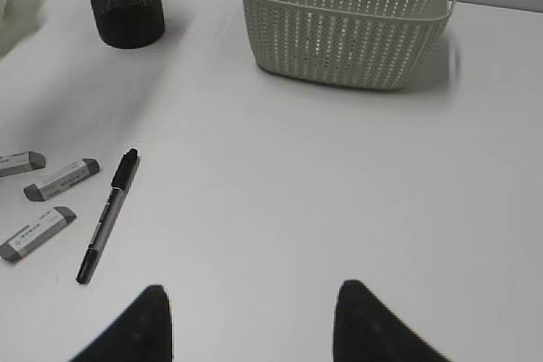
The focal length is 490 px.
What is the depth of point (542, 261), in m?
0.395
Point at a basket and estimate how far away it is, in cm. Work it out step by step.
Pixel: (356, 44)
Edge pixels: (251, 44), (433, 44)
Apparent span = 433 − 251 = 182 px
Real span ≈ 17.8 cm
Depth = focal length × real span ÷ apparent span = 490 × 17.8 ÷ 182 = 47.9 cm
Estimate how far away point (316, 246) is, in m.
0.398
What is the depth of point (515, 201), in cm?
43.1
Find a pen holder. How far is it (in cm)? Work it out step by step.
Pixel: (129, 24)
Edge pixels: (96, 24), (164, 24)
Apparent span = 164 − 96 = 68 px
Real span ≈ 7.3 cm
Depth = focal length × real span ÷ apparent span = 490 × 7.3 ÷ 68 = 52.6 cm
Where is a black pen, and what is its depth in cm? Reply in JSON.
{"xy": [120, 184], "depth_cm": 42.3}
